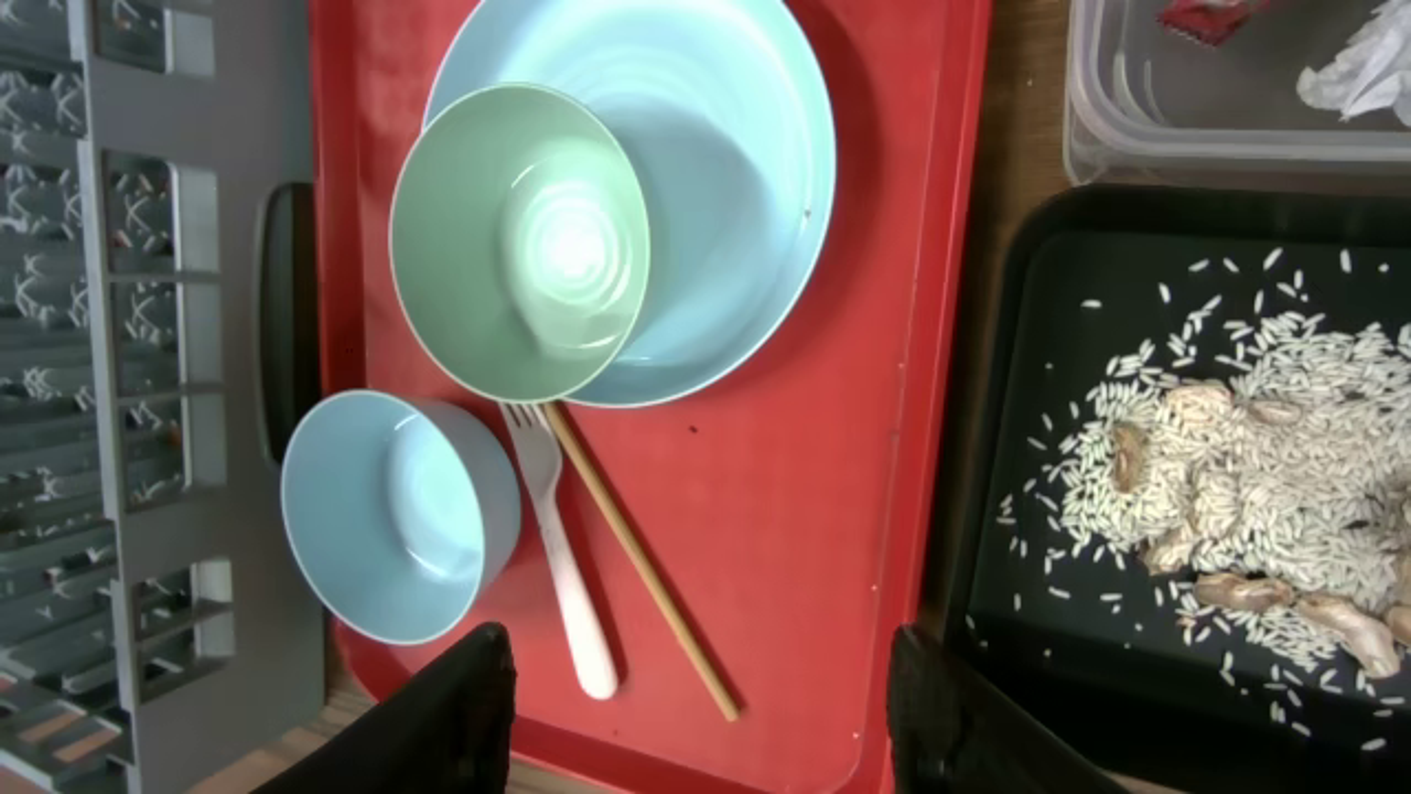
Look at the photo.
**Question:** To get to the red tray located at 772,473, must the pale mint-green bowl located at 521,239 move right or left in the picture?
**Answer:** right

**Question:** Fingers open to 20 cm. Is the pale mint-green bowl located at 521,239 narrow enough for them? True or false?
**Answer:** true

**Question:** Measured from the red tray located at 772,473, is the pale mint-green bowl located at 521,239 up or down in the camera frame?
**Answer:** up

